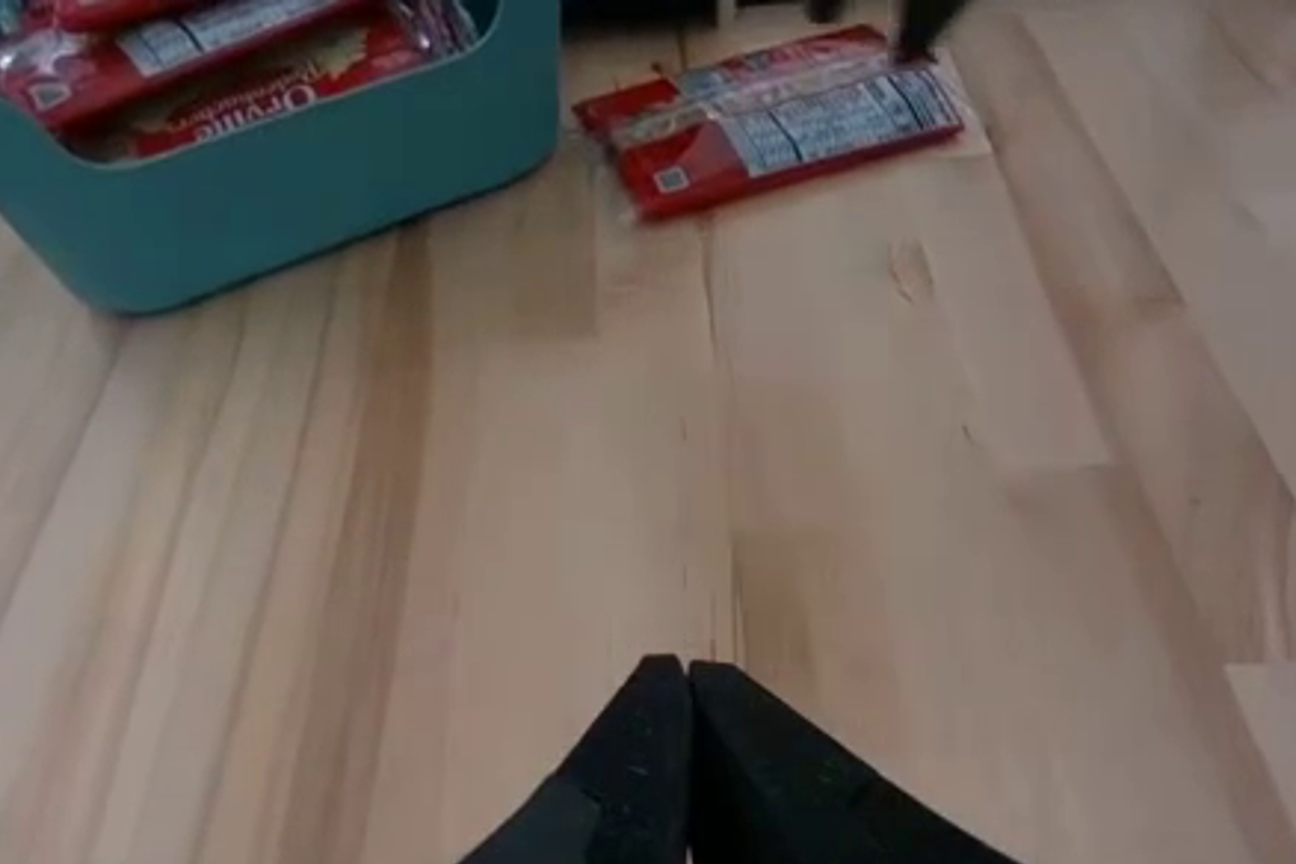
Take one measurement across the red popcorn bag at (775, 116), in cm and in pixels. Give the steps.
Physical size ≈ 16.2 cm
Opposite edges: (613, 162), (932, 73)
Size in the image = sqrt((932 - 613)^2 + (162 - 73)^2) = 331 px
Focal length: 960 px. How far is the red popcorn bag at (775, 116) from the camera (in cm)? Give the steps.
Depth = focal length * physical size / size in the image = 960 * 16.2 / 331 = 47.0 cm
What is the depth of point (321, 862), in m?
0.253
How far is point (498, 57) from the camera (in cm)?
39.2
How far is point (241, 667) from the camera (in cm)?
29.9
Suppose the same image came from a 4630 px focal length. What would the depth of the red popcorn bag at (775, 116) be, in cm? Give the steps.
Depth = focal length * physical size / size in the image = 4630 * 16.2 / 331 = 226.6 cm
